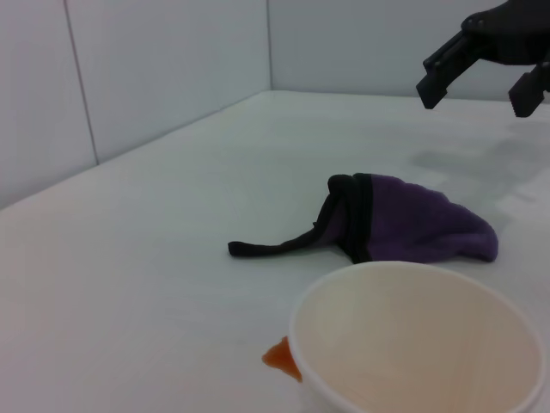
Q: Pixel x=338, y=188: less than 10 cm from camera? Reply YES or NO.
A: NO
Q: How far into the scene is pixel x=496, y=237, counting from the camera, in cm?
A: 35.1 cm
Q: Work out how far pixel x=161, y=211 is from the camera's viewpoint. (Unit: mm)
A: 436 mm
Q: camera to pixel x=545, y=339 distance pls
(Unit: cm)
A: 27.2 cm
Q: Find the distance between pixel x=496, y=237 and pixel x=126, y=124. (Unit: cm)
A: 39.9 cm
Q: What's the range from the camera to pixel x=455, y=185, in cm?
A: 46.3 cm
